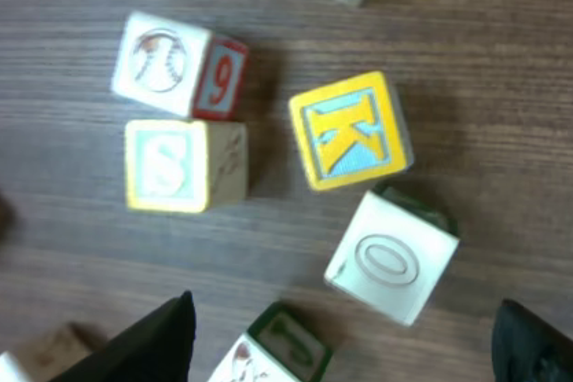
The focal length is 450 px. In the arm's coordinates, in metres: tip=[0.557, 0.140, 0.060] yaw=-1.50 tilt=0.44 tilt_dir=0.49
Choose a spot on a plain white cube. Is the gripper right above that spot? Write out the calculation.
Plain white cube: at (395, 252)
Where the gripper would land: (368, 270)
Gap right in the image ≈ 0.007 m
Gap up in the image ≈ 0.005 m
Image right, in the arm's axes = (cos(yaw), sin(yaw)) = (cos(-1.50), sin(-1.50)) = (0.071, -0.997)
Image up, in the arm's axes = (-sin(yaw), cos(yaw)) = (0.997, 0.071)
Move = gap right × image right + gap up × image up = 0.007 × (0.071, -0.997) + 0.005 × (0.997, 0.071) = (0.005, -0.007) m
New position = tip + move = (0.557, 0.140) + (0.005, -0.007) = (0.562, 0.133) m
Distance to move = √(0.005² + (-0.007)²) = 0.009 m
Lined up (within 0.02 m)? 0.009 < 0.02, so yes
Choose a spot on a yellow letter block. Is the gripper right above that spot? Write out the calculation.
Yellow letter block: at (349, 122)
Where the gripper would land: (368, 270)
Gap right in the image ≈ -0.006 m
Gap up in the image ≈ 0.044 m
Image right, in the arm's axes = (cos(yaw), sin(yaw)) = (cos(-1.50), sin(-1.50)) = (0.071, -0.997)
Image up, in the arm's axes = (-sin(yaw), cos(yaw)) = (0.997, 0.071)
Move = gap right × image right + gap up × image up = -0.006 × (0.071, -0.997) + 0.044 × (0.997, 0.071) = (0.043, 0.009) m
New position = tip + move = (0.557, 0.140) + (0.043, 0.009) = (0.600, 0.149) m
Distance to move = √(0.043² + 0.009²) = 0.044 m
Lined up (within 0.02 m)? 0.044 ≥ 0.02, so no
